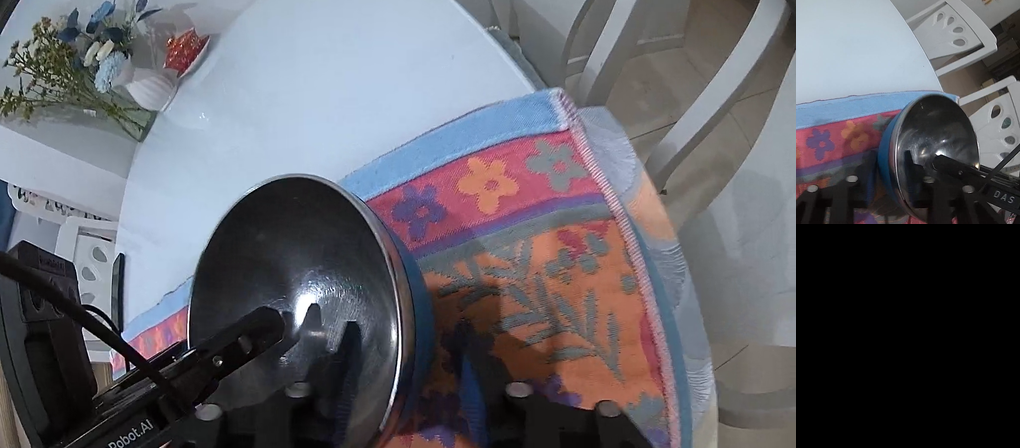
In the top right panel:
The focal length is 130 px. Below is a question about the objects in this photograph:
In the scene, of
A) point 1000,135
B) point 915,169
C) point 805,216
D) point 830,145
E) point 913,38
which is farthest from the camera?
point 1000,135

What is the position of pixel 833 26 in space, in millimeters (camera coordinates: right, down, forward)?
(-126, -160, 171)

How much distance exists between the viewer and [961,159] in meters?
0.150

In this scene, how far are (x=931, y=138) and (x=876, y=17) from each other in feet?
0.956

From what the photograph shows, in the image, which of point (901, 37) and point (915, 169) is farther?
point (901, 37)

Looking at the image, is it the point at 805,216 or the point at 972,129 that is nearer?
the point at 805,216

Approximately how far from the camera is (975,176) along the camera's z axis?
10.3 cm

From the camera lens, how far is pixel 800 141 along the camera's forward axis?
9.2 centimetres

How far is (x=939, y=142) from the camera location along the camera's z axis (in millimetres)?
157

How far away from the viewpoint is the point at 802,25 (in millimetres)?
134

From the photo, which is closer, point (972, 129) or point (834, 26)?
point (972, 129)

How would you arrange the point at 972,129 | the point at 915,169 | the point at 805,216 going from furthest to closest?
the point at 972,129 > the point at 915,169 > the point at 805,216

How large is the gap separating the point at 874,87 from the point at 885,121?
0.167 ft

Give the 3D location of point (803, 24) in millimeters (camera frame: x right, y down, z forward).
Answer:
(-175, -163, 135)

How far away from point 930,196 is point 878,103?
123mm

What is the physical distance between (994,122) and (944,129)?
38.0 centimetres

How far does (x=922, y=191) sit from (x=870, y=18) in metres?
0.322

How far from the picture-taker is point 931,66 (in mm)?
285

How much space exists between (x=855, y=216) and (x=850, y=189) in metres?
0.070

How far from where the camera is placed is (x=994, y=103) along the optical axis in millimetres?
414

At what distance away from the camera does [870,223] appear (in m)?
0.098

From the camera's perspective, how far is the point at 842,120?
12.6cm

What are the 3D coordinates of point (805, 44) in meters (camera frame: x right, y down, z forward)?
(-0.144, -0.104, 0.131)
